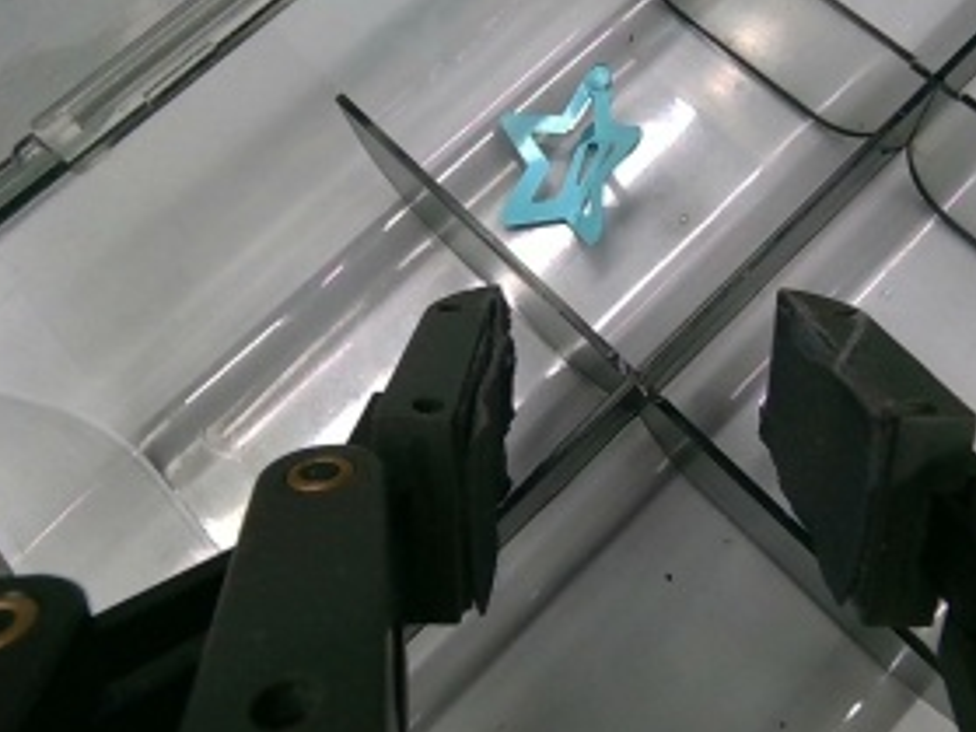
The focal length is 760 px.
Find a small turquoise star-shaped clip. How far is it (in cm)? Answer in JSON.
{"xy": [610, 138], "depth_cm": 12.6}
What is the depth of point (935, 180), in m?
0.12
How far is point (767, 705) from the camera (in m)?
0.10
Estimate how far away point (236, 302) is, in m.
0.13
